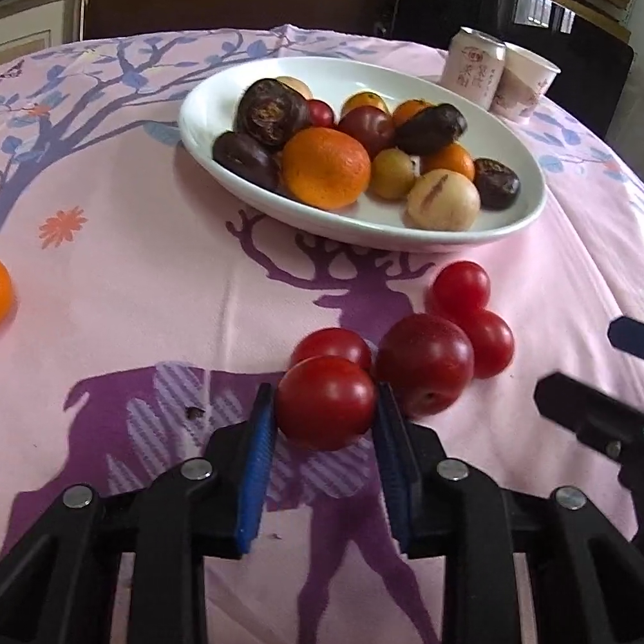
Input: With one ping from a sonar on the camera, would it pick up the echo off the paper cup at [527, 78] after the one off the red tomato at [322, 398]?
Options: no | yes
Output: yes
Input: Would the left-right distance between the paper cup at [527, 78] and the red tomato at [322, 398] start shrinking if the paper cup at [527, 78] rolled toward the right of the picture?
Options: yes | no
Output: no
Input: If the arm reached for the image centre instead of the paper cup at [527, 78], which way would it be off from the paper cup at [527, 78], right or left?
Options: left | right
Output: left
